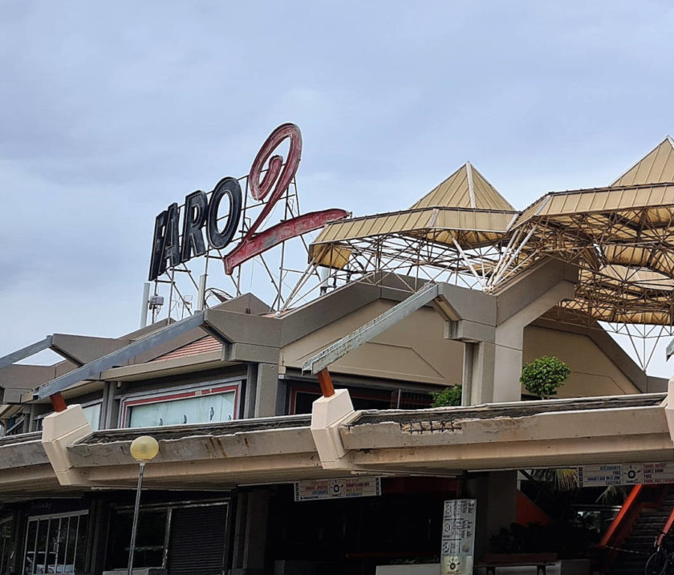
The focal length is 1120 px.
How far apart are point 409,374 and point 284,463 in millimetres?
9165

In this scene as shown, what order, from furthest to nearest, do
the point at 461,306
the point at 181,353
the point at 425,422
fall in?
the point at 181,353 → the point at 461,306 → the point at 425,422

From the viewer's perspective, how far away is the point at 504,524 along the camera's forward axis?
30549 mm

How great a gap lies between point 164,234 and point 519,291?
1566cm

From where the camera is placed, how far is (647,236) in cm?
3336

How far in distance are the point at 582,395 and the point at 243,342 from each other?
14273 millimetres

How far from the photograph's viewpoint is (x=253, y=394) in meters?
33.4

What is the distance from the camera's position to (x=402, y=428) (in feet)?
83.9

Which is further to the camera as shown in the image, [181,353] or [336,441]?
[181,353]

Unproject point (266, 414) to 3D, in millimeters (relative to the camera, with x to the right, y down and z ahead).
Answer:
(-2077, 3752, 33063)

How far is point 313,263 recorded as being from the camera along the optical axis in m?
37.9

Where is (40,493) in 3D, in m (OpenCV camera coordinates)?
(-10.25, 7.14, 38.79)

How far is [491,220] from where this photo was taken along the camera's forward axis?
34252 mm

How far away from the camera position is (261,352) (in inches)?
1310

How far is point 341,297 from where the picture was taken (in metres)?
35.3

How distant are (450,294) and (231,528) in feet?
33.2

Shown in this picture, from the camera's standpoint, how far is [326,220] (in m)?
37.2

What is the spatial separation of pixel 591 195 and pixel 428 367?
867 centimetres

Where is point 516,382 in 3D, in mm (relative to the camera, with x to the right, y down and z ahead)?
(5290, 2793, 32825)

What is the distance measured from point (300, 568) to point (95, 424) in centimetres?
994

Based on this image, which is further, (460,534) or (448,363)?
(448,363)

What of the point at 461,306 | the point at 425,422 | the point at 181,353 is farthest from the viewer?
the point at 181,353

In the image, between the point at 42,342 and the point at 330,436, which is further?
the point at 42,342
